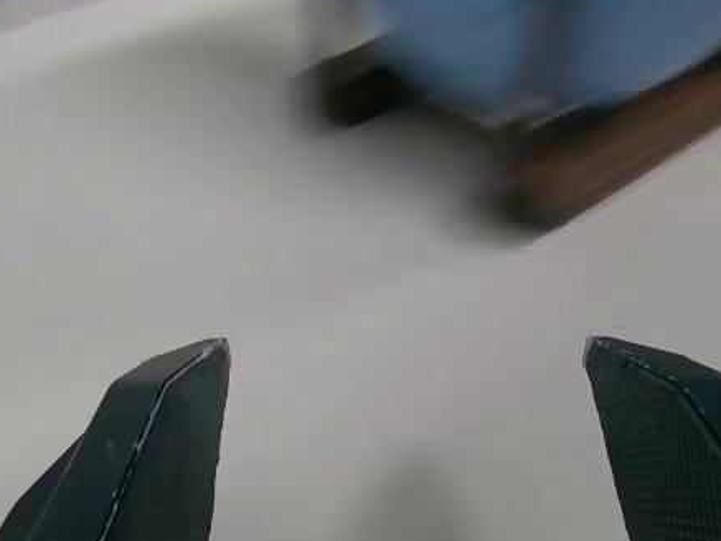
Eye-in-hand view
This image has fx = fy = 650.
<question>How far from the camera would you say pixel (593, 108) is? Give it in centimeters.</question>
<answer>Roughly 21.7 centimetres</answer>
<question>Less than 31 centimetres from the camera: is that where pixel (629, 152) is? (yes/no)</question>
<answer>Yes</answer>
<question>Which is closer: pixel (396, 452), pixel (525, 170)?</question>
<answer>Pixel (396, 452)</answer>
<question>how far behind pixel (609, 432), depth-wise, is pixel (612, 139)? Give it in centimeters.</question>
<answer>Roughly 11.8 centimetres</answer>
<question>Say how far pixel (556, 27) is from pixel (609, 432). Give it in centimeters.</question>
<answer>Roughly 12.0 centimetres</answer>
